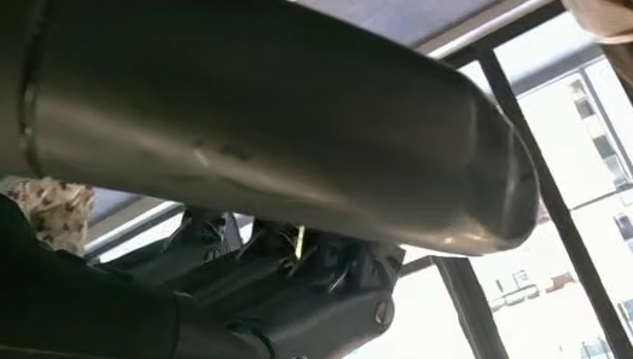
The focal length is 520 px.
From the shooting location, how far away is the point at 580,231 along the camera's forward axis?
2.824m

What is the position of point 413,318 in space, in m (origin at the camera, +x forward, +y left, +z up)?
(3.199, -0.609, -0.867)

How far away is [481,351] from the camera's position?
9.579ft

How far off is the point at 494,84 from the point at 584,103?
0.516m

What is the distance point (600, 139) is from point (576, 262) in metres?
0.709

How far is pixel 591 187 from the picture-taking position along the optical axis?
2838mm

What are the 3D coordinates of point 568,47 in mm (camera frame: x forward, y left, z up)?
(2965, -1474, 771)

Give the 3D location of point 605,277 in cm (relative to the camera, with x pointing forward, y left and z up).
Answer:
(274.8, -158.9, -53.7)

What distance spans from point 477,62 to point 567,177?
0.858 m

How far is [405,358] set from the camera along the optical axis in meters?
3.184

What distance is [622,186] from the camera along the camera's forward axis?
2.768 meters

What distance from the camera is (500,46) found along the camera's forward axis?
10.070 feet

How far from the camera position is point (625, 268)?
2712 millimetres

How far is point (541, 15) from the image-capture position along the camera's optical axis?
114.57 inches

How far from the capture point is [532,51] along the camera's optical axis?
9.957 ft
